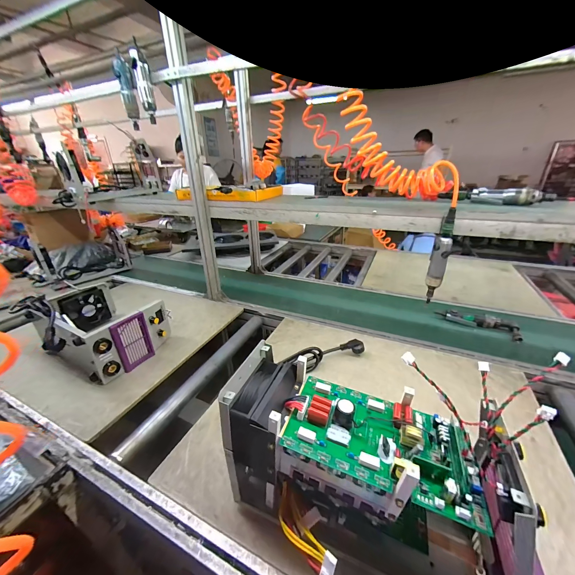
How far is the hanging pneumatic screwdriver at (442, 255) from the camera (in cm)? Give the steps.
Edge pixels: (453, 207), (428, 303)
Physical size across the line of sight ≈ 27.2 cm
Apparent size = √((453 - 428)² + (303 - 207)²) = 99 px
Focal length ≈ 260 px
Depth = focal length × physical size / apparent size = 260 × 27.2 / 99 = 71.4 cm
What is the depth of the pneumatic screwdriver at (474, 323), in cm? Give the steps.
Edge pixels: (435, 312), (522, 338)
Physical size across the line of sight ≈ 31.2 cm
Apparent size = √((522 - 435)² + (338 - 312)²) = 91 px
Depth = focal length × physical size / apparent size = 260 × 31.2 / 91 = 89.1 cm
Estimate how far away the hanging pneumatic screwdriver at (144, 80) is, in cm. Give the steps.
Edge pixels: (132, 37), (154, 124)
Physical size across the line of sight ≈ 27.4 cm
Apparent size = √((154 - 132)² + (124 - 37)²) = 90 px
Depth = focal length × physical size / apparent size = 260 × 27.4 / 90 = 79.2 cm
